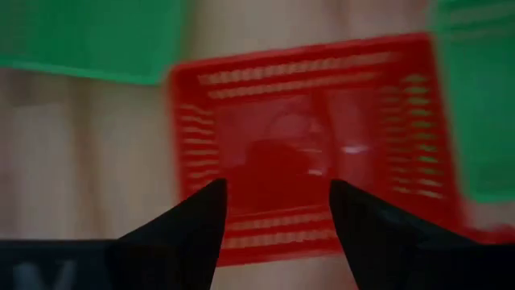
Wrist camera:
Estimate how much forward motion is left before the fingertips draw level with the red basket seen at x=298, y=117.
10 cm
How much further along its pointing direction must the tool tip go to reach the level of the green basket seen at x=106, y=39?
13 cm
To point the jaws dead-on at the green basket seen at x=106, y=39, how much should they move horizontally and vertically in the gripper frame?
14 cm to the left; 7 cm up
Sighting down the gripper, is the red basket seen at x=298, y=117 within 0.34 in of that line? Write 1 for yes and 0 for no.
0
